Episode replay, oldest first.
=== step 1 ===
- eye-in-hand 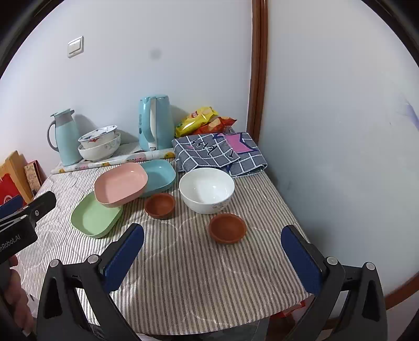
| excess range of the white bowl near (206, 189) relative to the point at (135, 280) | 170 mm. |
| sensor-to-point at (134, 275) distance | 229 mm. |
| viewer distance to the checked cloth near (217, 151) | 504 mm. |
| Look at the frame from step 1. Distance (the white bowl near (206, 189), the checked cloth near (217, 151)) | 160 mm. |
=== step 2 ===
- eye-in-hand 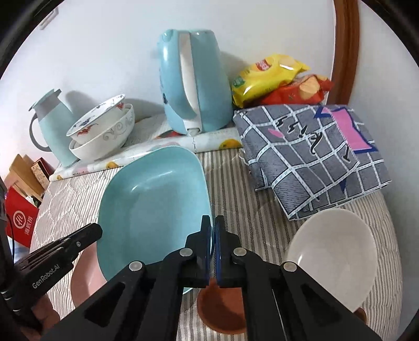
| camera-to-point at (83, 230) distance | 122 mm. |
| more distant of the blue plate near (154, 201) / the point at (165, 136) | The point at (165, 136). |
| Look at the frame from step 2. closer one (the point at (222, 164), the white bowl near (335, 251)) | The white bowl near (335, 251). |
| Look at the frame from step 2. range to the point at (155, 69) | 322 mm. |
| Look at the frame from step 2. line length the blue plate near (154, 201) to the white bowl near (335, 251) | 243 mm. |
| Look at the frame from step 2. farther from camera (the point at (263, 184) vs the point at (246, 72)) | The point at (246, 72). |
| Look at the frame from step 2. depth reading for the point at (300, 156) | 201 mm. |
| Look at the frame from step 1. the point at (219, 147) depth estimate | 511 mm. |
